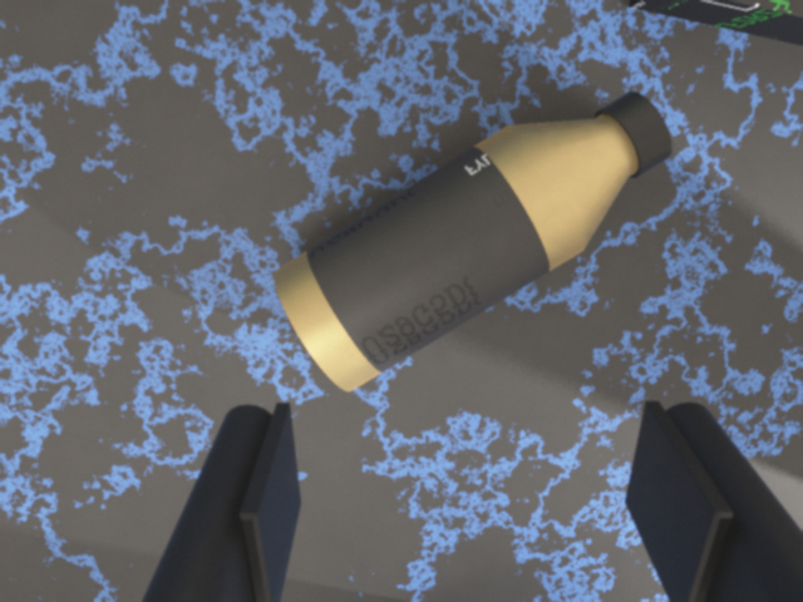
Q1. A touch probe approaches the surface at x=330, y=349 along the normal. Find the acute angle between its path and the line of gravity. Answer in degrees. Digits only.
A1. 5

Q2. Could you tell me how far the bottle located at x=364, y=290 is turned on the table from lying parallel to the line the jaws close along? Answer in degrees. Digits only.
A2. 31

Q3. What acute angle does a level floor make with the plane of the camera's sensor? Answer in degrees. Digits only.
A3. 15

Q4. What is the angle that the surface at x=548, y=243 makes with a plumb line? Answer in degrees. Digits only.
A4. 65

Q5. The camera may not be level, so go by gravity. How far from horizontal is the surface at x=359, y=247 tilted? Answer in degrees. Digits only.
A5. 50

